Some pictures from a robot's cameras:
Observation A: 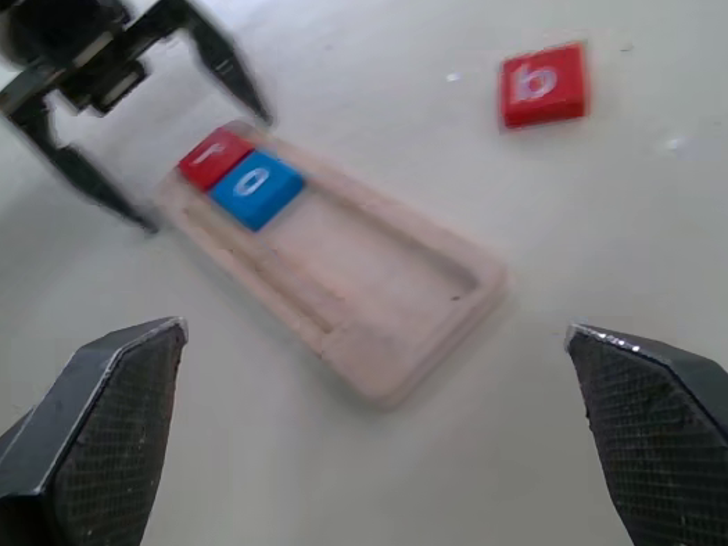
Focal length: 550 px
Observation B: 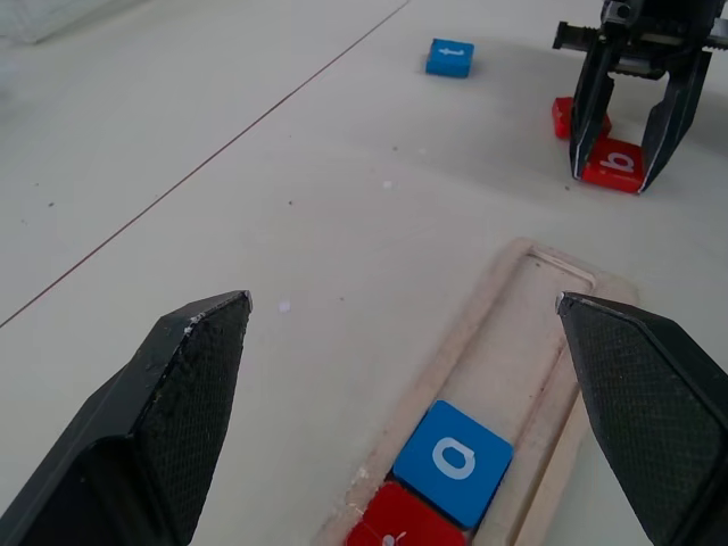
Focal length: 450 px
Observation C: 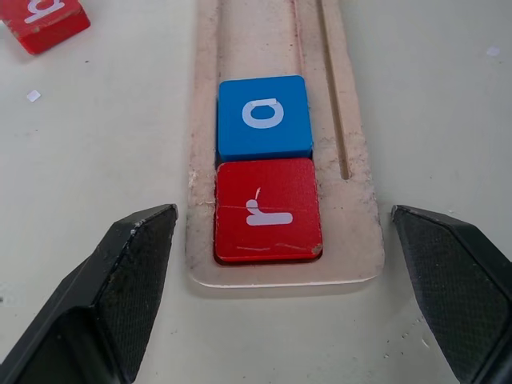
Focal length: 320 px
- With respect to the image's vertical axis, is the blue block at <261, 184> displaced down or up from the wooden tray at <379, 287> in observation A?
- up
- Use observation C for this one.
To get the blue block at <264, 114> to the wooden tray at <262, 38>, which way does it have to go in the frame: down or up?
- up
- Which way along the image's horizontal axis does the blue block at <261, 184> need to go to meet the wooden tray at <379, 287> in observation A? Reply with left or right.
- right
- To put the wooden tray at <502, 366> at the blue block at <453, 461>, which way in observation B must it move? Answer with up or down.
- down
